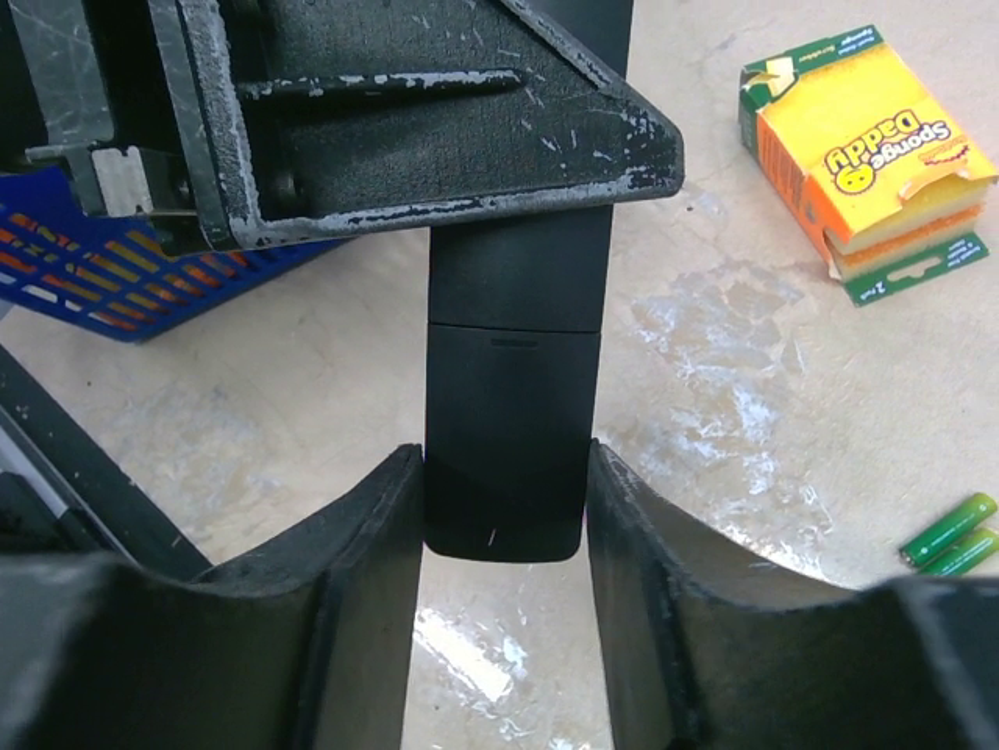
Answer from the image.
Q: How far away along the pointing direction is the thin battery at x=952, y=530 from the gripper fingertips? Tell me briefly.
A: 0.036m along the approach axis.
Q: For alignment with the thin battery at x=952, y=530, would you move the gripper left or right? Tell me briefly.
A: Going by the photo, right.
